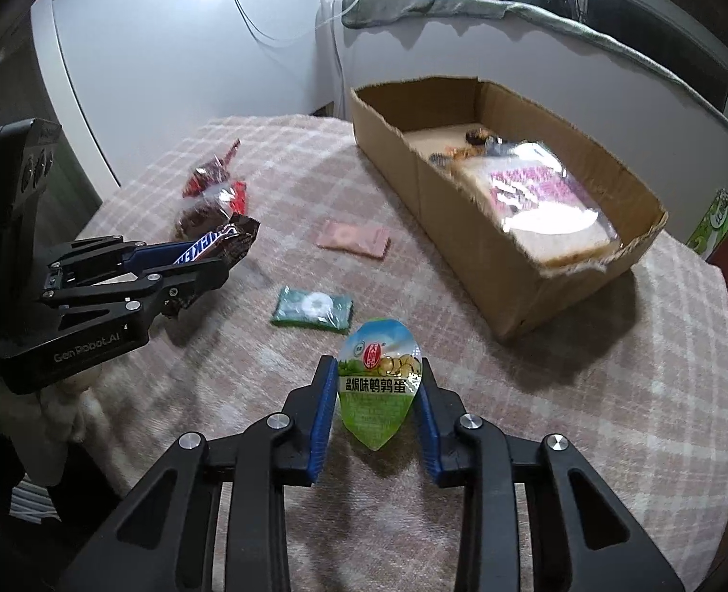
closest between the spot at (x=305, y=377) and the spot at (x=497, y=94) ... the spot at (x=305, y=377)
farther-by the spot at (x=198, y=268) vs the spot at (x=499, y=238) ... 0.026 meters
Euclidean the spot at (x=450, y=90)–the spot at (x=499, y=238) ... 0.254 meters
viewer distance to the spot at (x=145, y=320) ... 0.097 meters
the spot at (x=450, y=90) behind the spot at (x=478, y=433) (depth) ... 0.191 meters
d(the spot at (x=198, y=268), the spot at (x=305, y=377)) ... 0.083 meters
